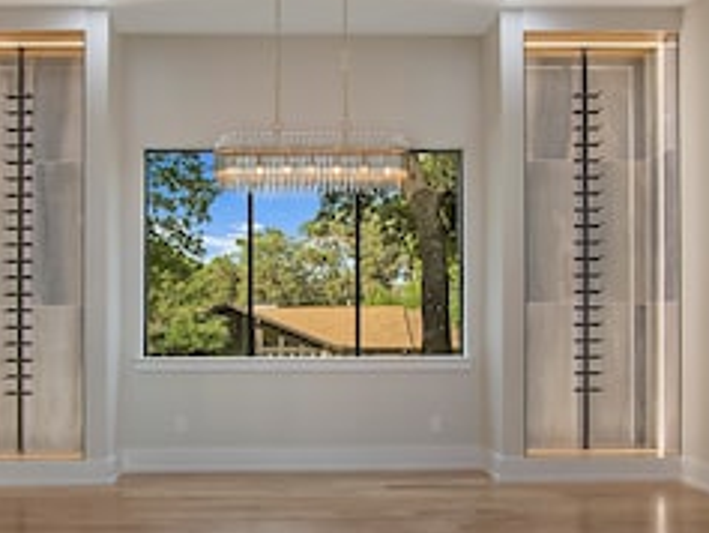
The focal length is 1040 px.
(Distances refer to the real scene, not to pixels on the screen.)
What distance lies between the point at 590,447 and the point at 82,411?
13.4 feet

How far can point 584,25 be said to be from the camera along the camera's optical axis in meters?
8.27

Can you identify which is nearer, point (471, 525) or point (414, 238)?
point (471, 525)

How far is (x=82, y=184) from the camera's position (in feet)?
26.8

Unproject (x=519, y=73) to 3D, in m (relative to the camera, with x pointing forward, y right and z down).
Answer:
(8.29, 1.28, -1.50)

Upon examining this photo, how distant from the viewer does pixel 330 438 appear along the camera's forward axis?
8691 millimetres

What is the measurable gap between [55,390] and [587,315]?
14.2ft

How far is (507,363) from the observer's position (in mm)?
8048

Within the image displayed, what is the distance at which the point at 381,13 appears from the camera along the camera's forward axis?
8.26 meters

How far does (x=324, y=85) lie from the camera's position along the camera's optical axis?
891cm

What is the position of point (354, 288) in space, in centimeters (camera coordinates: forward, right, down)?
(907, -1, 21)

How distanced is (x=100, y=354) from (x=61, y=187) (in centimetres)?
143

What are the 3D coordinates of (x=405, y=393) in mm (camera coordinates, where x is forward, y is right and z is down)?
(8771, 423, 1087)

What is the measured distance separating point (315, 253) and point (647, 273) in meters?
2.78

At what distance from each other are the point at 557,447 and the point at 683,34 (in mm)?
3387

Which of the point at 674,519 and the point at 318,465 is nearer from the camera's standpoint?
the point at 674,519

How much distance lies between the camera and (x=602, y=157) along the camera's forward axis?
8.57 metres

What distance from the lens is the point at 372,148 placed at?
6991 millimetres

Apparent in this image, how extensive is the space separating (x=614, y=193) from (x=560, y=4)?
1556 mm

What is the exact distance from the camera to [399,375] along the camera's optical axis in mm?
8777
